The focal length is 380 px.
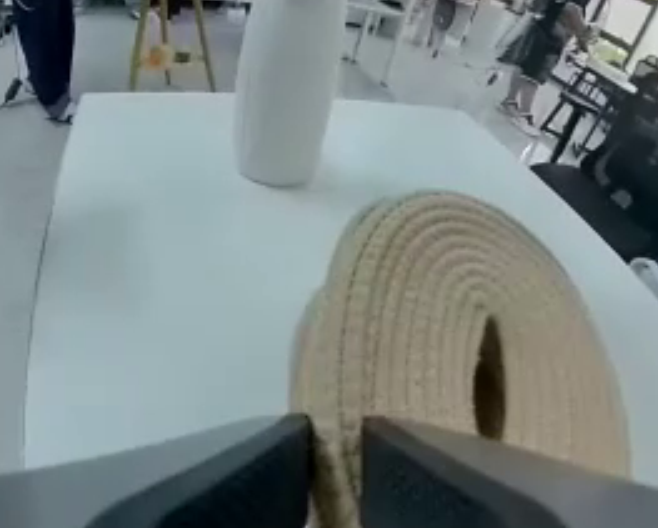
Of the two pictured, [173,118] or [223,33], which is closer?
[173,118]

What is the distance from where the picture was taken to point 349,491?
0.103 m

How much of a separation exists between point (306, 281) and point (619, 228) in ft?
4.643

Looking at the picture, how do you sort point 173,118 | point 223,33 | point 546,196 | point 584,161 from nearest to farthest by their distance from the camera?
point 173,118 < point 546,196 < point 584,161 < point 223,33

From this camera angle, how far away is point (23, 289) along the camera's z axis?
1079mm

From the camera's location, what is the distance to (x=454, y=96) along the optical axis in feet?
10.386

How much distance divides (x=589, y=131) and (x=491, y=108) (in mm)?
913

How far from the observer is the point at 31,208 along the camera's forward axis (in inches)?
50.99

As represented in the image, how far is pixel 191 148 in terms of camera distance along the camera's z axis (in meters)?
0.361

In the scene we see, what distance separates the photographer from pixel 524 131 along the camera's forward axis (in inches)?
118.33

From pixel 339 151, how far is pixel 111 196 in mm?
246

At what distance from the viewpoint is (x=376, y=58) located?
3263mm

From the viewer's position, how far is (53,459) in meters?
0.159

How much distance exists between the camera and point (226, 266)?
10.71 inches

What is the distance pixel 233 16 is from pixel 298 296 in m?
4.328

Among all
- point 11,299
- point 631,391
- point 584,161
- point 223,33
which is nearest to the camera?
point 631,391

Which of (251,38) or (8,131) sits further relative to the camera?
(8,131)

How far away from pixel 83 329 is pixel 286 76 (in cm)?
23.0

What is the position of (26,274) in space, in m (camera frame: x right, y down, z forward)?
(-1.050, 0.049, 1.115)

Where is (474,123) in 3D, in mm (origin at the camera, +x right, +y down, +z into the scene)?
(250, -240, 598)

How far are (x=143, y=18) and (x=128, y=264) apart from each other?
1.809m

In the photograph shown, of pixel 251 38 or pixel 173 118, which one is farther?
pixel 173 118

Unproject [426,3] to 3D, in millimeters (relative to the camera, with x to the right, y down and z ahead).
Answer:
(1117, -2977, 3682)
